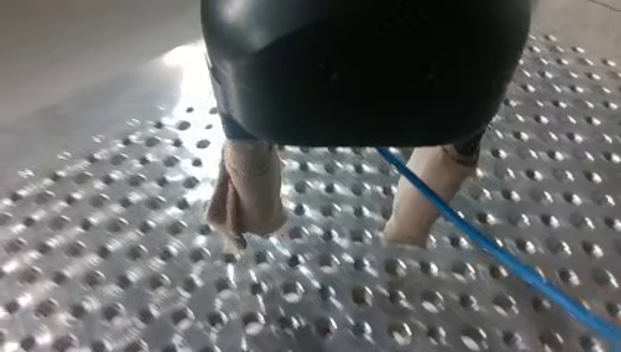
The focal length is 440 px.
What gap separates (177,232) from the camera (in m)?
0.206

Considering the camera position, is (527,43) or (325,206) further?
(527,43)

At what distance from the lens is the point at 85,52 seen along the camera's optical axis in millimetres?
309

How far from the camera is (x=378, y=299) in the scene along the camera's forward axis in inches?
7.10

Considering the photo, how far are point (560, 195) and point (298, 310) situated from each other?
13.6 cm

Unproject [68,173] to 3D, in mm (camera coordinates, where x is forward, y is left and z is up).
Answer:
(232, 128, 8)

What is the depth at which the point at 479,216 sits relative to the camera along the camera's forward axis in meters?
0.206

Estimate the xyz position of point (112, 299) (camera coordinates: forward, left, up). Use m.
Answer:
(0.185, 0.084, -0.045)

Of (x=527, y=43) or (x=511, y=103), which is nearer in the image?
(x=511, y=103)

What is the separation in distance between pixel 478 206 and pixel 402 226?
0.225 feet

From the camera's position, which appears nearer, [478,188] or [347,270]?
[347,270]

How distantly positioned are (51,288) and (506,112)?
0.244 m

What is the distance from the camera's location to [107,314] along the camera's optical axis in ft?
0.593

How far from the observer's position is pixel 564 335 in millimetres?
168

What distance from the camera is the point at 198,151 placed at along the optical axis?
0.240m

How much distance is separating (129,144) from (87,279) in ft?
0.274

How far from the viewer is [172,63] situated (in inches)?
11.61
